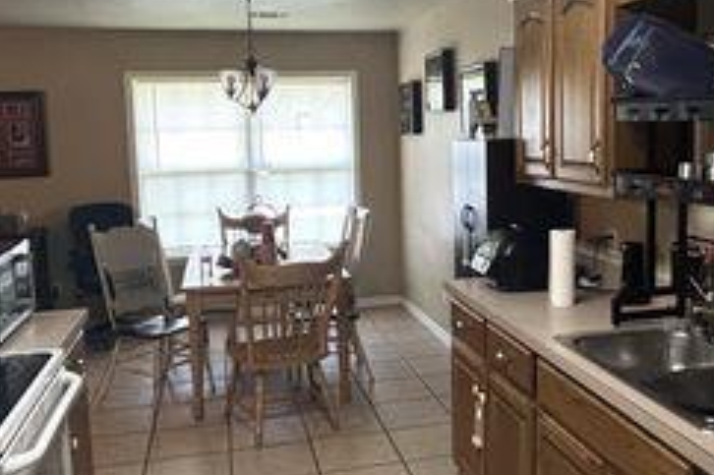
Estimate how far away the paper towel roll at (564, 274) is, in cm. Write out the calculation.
Opposite edges: (562, 228), (562, 309)
Real span ≈ 29.4 cm
Apparent span = 309 − 228 = 81 px
Focal length ≈ 740 px
Depth = focal length × real span ÷ apparent span = 740 × 29.4 ÷ 81 = 268.6 cm
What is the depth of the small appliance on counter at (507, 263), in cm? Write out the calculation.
Opposite edges: (469, 262), (547, 262)
Real span ≈ 31.7 cm
Apparent span = 547 − 469 = 78 px
Depth = focal length × real span ÷ apparent span = 740 × 31.7 ÷ 78 = 300.7 cm
